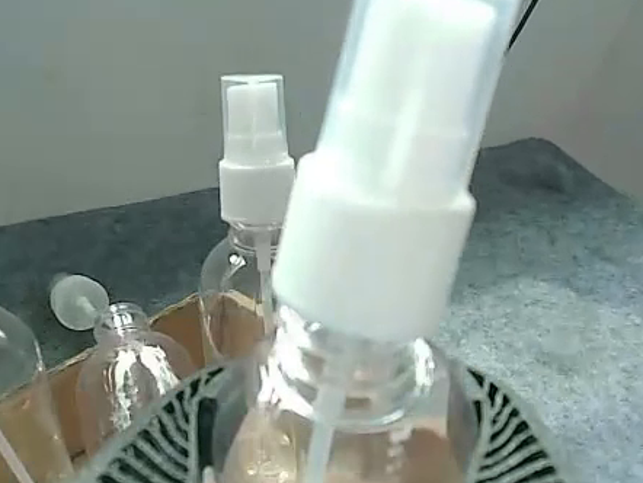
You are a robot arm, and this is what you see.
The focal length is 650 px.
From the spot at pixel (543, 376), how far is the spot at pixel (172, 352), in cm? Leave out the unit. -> 18
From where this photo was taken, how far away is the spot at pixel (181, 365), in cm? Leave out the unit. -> 23
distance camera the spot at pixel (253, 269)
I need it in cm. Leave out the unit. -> 21
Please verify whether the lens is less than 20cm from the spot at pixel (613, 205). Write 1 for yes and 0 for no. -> 0
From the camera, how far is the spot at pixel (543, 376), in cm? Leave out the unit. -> 31
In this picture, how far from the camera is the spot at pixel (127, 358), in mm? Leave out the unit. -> 224
